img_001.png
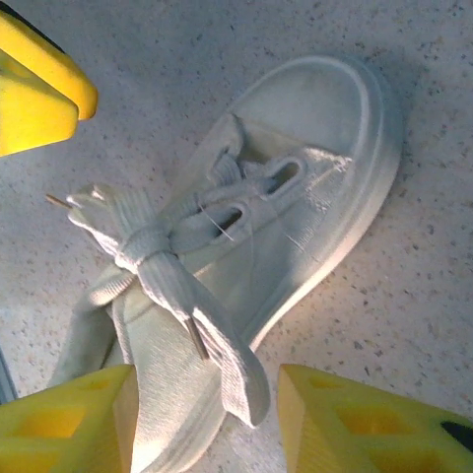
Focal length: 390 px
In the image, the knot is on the left.
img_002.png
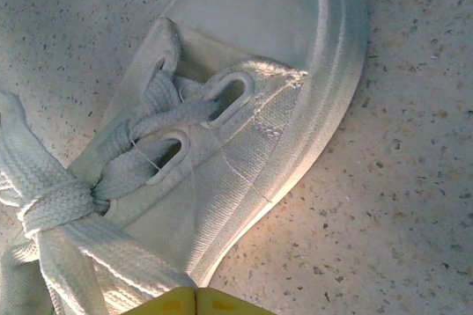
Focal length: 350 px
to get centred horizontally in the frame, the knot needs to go right.
